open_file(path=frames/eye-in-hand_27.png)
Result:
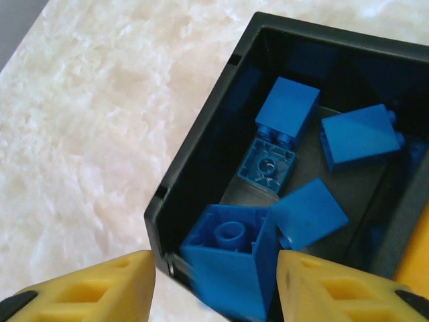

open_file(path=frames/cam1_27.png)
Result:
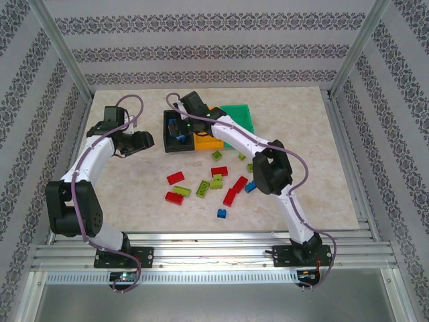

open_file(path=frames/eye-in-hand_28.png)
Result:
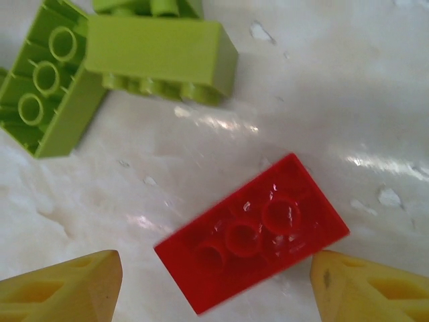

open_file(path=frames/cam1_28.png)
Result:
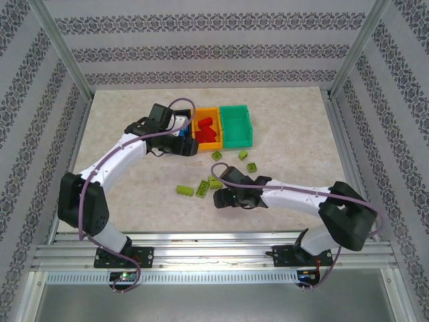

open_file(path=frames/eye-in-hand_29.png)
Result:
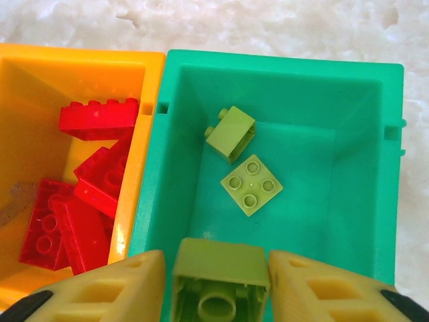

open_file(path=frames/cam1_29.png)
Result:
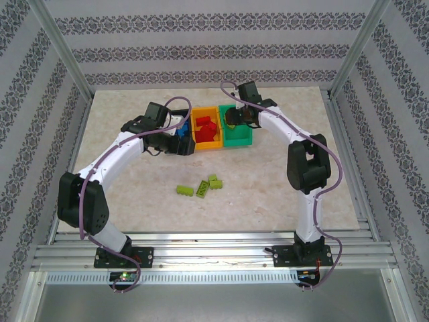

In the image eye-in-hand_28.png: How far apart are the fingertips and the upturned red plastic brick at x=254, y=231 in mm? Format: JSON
{"value_mm": 18}
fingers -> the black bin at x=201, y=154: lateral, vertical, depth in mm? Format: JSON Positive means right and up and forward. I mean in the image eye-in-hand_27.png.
{"right_mm": -8, "up_mm": 7, "forward_mm": 79}
